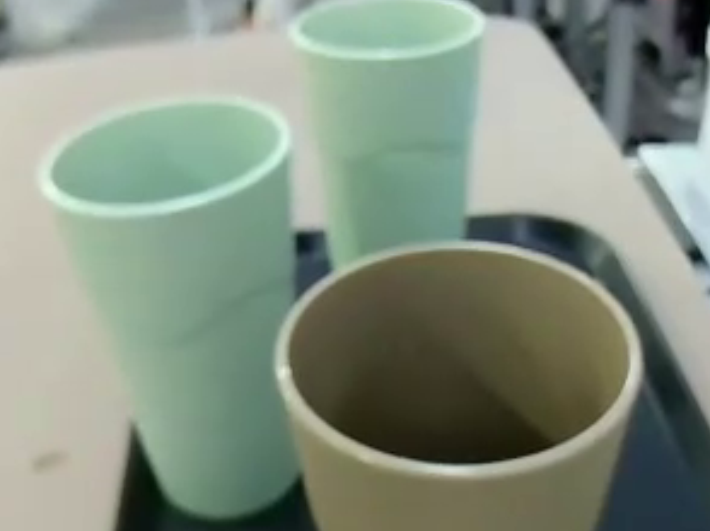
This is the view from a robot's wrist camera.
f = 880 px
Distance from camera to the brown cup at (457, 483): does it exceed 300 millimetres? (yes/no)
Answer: No
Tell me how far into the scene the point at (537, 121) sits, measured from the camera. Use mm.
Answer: 667 millimetres
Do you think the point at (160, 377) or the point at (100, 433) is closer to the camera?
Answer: The point at (160, 377)
